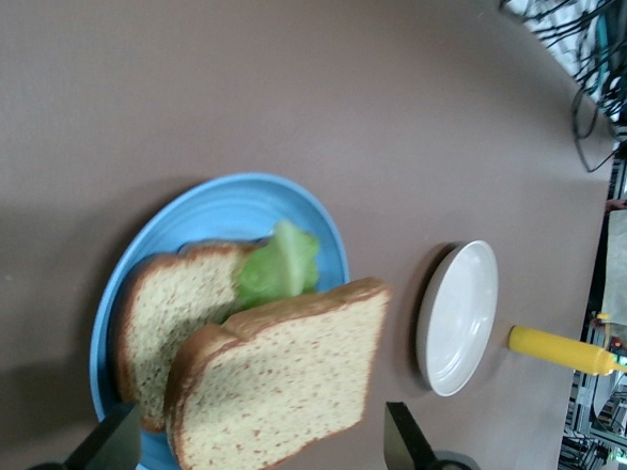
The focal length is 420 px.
Q: lateral offset of the lettuce from the gripper fingers in mm?
A: Right by 5 millimetres.
Q: Looking at this frame, how far are the fingertips from the bread slice @ [263, 384] in mm?
A: Roughly 69 millimetres.
Q: Distance the end effector must still advance to draw even with the lettuce in mm?
A: Roughly 82 millimetres.
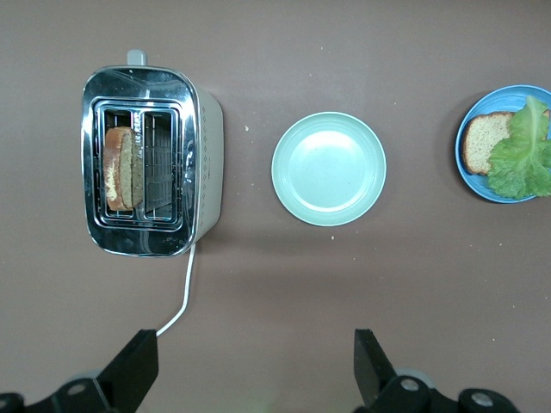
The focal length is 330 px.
Q: lateral offset of the bread slice @ [123, 174] from the gripper fingers in mm?
A: Left by 176 millimetres.
Q: Looking at this frame, how far are the fingertips from the toaster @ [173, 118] in mm?
A: Roughly 332 millimetres.
Q: Distance the end effector must still advance to draw even with the bread slice @ [123, 174] in mm?
A: Roughly 242 millimetres.
